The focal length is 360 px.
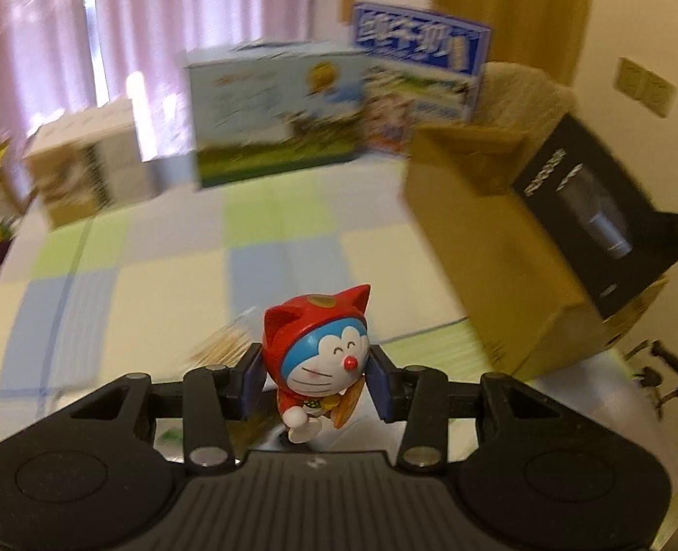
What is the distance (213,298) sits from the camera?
1.292 ft

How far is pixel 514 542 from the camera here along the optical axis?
0.04 m

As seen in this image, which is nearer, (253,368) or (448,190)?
(253,368)

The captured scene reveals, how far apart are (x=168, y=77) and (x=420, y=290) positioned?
130.8cm

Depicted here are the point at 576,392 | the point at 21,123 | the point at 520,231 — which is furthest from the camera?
the point at 21,123

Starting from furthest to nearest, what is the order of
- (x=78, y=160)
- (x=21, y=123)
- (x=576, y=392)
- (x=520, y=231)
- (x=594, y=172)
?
1. (x=21, y=123)
2. (x=520, y=231)
3. (x=78, y=160)
4. (x=576, y=392)
5. (x=594, y=172)

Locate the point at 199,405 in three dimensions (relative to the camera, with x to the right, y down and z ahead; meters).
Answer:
(-0.033, 0.031, 0.079)

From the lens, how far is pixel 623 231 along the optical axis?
181 millimetres

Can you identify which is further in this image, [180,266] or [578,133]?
[180,266]

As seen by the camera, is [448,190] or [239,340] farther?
[448,190]

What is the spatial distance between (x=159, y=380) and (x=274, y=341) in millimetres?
247

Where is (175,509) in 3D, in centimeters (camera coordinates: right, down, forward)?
(-2.5, 3.7, 4.5)

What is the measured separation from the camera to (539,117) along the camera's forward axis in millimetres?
742

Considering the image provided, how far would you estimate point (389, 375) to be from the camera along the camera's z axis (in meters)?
0.11

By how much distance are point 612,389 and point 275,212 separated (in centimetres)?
51.7

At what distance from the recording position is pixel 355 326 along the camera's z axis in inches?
5.45

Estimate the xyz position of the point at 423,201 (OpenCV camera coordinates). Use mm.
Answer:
(115, -100, 481)

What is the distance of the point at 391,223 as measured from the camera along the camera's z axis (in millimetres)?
519

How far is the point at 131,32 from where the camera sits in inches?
37.97

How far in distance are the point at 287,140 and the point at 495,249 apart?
364 mm

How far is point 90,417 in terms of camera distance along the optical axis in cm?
7.0

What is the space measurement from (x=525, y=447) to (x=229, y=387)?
3.23 inches

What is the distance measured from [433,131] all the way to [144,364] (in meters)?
0.47
